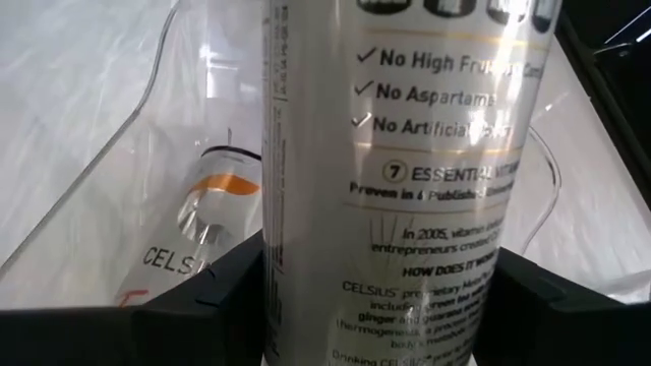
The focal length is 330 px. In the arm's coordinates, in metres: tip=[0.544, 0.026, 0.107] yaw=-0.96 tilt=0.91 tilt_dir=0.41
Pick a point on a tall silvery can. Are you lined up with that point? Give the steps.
Tall silvery can: pixel (396, 174)
Going straight down, the gripper lands at: (363, 239)
Error right in the picture ~ -0.012 m (measured in the arm's xy plane; from this camera angle, the point appears right of the landing spot)
Error up in the picture ~ -0.007 m (measured in the arm's xy plane; from this camera angle, the point appears above the landing spot)
Picture right, in the arm's axes = (cos(yaw), sin(yaw)) = (cos(-0.96), sin(-0.96)) = (0.574, -0.819)
Picture up, in the arm's axes = (-sin(yaw), cos(yaw)) = (0.819, 0.574)
Move = error right * picture right + error up * picture up = -0.012 * (0.574, -0.819) + (-0.007) * (0.819, 0.574) = (-0.013, 0.006) m
Goal = tip + move = (0.544, 0.026) + (-0.013, 0.006) = (0.531, 0.032) m
Distance to move = sqrt((-0.013)**2 + 0.006**2) = 0.014 m
Lined up (within 0.02 m)? 0.014 < 0.02, so yes
